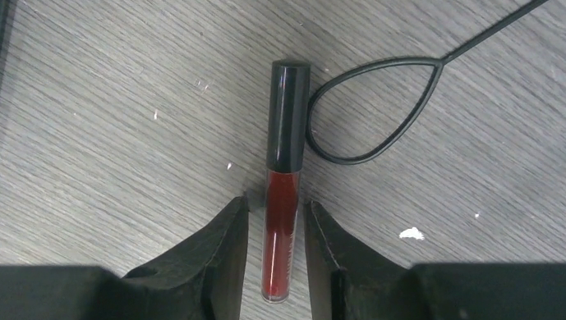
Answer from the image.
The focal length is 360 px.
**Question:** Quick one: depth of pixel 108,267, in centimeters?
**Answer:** I'd estimate 17 cm.

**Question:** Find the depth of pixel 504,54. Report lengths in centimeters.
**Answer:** About 12 cm.

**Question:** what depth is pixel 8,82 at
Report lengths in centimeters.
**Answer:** It's 14 cm away.

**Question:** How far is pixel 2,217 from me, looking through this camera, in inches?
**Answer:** Estimated at 6 in.

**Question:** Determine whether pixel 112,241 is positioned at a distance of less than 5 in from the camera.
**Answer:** No

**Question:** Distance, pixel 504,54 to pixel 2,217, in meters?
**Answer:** About 0.22 m, straight-line.

